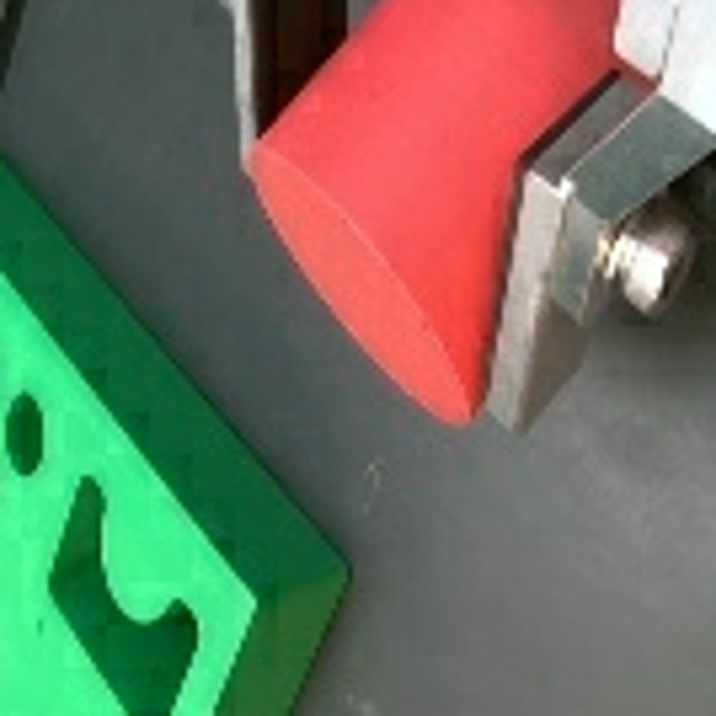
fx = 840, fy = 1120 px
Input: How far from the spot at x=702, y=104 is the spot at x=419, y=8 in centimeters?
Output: They're about 5.7 centimeters apart.
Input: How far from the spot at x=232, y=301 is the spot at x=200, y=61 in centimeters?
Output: They're about 6.9 centimeters apart.
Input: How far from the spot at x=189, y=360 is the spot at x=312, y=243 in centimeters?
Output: They're about 17.2 centimeters apart.
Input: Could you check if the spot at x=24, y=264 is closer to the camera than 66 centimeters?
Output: yes
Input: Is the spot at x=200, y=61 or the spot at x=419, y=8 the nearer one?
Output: Should be the spot at x=419, y=8.
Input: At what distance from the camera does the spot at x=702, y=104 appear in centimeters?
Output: About 10.0 centimeters.
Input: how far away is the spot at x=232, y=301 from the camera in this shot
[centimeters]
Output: It's about 30.2 centimeters away.
